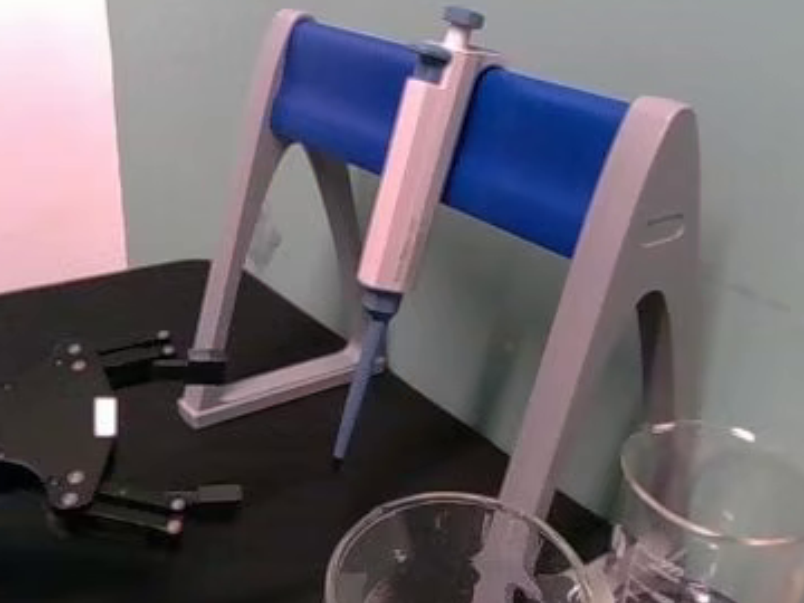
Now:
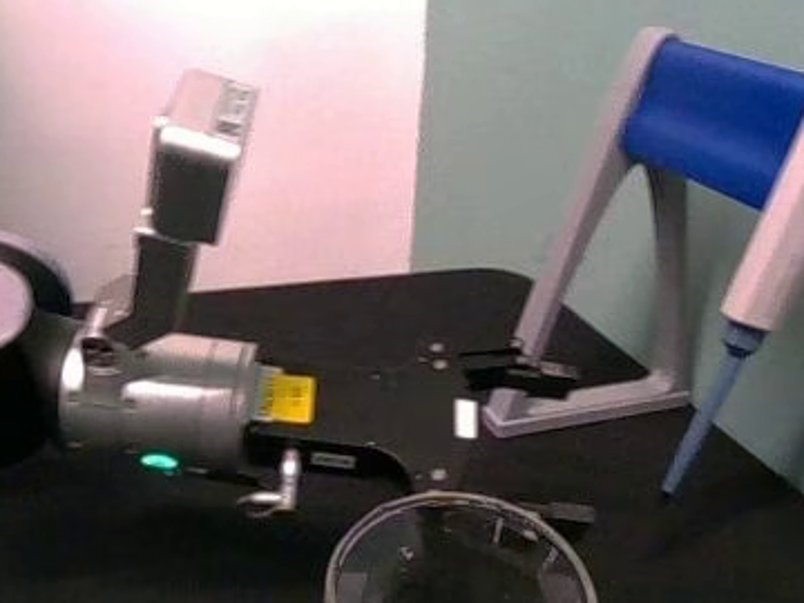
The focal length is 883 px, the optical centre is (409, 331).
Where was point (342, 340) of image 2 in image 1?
[31, 352]
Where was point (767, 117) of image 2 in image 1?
[387, 91]
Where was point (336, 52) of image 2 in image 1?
[8, 48]
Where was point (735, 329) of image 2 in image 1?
[372, 294]
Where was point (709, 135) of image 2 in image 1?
[342, 111]
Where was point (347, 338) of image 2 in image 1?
[36, 349]
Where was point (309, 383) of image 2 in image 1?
out of view
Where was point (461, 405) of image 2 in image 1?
[100, 403]
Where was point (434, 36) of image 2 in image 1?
[115, 27]
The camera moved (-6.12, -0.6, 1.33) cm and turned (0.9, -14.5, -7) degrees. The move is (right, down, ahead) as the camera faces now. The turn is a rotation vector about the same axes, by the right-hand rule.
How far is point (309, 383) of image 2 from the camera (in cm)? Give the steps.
In image 1: out of view, so can't triangulate
Depth by eye ≈ 38.7 cm
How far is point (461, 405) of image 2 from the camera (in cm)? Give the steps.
In image 1: (100, 403)
Lens distortion: small
Without the rotation = (100, 403) rotated by (-0.9, 14.5, 7) degrees = (328, 390)
Parallax in x = 328 - 461 = -133 px
Pixels from centre = 328 - 409 = -81 px
Depth = (focal length * move right - pixels from centre * move ahead) / parallax = (883 * (-6.12) - (-81) * 1.33) / (-133) = (-5403.96 - (-107.73)) / (-133) = -5296.23 / (-133) = 39.8 cm
